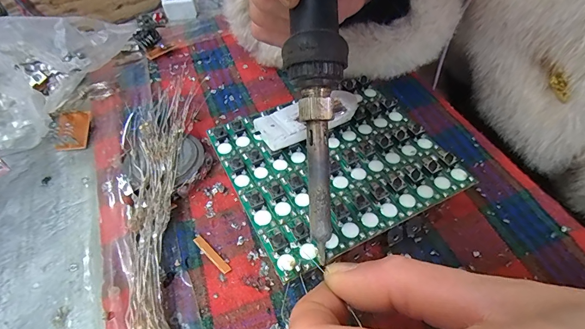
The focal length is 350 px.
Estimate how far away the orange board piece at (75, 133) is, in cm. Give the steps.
Edge pixels: (73, 111), (73, 150)
Real span ≈ 2.2 cm
Span in the image = 150 − 111 = 39 px
Depth = focal length × real span / span in the image = 350 × 2.2 / 39 = 19.7 cm
